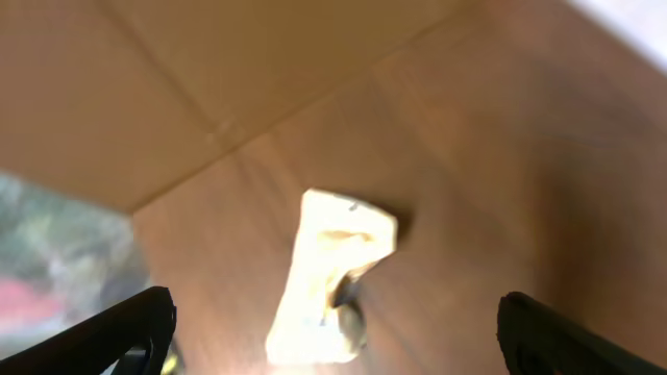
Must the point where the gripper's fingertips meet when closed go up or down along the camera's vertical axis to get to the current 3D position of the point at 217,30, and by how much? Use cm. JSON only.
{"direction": "up", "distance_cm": 21.7}

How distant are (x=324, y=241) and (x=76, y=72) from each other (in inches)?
13.20

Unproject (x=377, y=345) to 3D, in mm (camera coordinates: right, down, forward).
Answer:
(53, 198, 423)

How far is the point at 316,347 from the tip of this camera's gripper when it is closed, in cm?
35.9

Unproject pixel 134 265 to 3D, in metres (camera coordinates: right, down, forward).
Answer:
(-0.313, 0.121, 0.525)

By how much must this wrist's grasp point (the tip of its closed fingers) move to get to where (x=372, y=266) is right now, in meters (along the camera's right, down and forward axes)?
(0.047, 0.062, 0.318)

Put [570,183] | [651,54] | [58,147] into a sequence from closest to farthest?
[58,147], [570,183], [651,54]

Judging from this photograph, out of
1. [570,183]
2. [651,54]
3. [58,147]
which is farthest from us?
[651,54]

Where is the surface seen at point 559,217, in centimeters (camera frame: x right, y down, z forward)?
(29.7, 3.9, 44.5)

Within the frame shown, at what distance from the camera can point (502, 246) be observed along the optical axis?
44.2cm

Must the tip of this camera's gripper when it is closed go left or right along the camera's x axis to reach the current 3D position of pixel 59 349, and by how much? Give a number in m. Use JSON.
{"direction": "left", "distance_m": 0.049}

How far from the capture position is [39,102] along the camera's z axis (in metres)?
0.362

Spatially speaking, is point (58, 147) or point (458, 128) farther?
point (458, 128)

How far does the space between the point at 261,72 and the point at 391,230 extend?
0.279 metres

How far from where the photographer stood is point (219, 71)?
43.5cm

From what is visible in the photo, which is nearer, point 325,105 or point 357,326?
point 357,326

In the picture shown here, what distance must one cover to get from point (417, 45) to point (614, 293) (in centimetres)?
44.7

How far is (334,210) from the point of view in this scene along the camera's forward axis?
17.86 inches

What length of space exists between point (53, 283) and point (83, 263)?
0.057m

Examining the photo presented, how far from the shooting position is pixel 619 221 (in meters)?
0.434

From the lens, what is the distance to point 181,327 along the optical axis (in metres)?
0.462

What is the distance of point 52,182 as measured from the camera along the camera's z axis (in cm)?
44.6

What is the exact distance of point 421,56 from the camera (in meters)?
0.555

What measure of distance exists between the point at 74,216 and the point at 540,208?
73.2 cm

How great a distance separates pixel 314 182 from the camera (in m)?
0.506

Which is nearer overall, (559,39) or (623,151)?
(623,151)

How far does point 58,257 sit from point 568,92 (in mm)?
851
